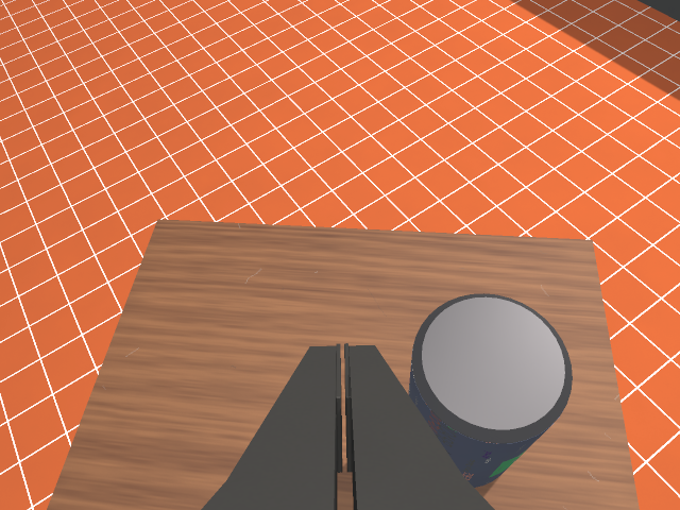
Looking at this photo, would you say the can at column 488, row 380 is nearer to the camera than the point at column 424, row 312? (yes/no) yes
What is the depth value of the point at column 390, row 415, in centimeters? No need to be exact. ~9 cm
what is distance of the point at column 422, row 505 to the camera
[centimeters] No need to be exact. ~6 cm
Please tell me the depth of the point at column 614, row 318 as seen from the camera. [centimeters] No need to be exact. ~35 cm
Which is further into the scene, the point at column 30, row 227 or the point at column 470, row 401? the point at column 30, row 227
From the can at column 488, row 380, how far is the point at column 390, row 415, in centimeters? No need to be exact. ~13 cm
